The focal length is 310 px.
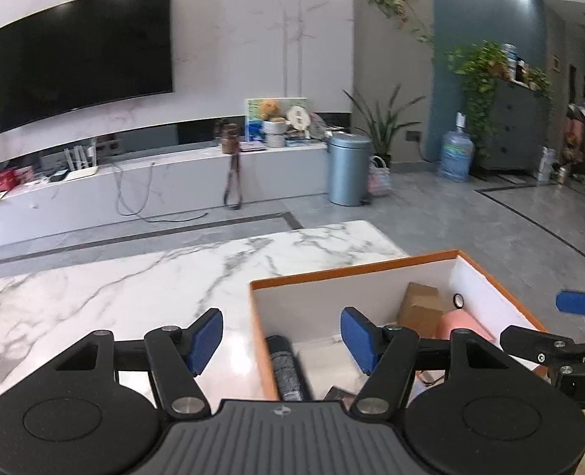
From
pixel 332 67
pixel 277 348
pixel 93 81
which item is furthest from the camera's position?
pixel 332 67

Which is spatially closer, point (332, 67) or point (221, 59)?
point (221, 59)

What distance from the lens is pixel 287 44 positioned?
68.55 inches

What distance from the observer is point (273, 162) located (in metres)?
1.826

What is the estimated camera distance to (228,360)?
0.383 m

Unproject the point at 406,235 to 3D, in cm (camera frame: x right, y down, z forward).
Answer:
(59.7, -1.0, 156.8)

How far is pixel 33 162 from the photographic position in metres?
1.482

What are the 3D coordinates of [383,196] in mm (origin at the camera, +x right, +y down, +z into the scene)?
(611, -278, 2042)

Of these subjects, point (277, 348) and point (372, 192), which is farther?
point (372, 192)

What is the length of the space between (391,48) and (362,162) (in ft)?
3.497

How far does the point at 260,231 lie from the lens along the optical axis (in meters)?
1.586

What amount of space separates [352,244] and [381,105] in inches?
74.52

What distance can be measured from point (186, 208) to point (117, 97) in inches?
31.30

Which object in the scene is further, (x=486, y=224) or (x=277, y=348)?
(x=486, y=224)

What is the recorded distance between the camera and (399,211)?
1829 mm

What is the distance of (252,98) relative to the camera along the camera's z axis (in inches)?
72.59

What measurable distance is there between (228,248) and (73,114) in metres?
1.650

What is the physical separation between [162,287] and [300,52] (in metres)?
1.841

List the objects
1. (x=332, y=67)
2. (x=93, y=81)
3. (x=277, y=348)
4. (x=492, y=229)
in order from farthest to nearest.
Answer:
(x=332, y=67) > (x=492, y=229) > (x=93, y=81) > (x=277, y=348)

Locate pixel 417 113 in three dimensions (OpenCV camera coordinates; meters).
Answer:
(1.042, -1.020, 2.310)

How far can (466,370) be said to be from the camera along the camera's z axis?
67 mm

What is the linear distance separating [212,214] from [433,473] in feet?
5.863

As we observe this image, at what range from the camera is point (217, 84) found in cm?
172.3
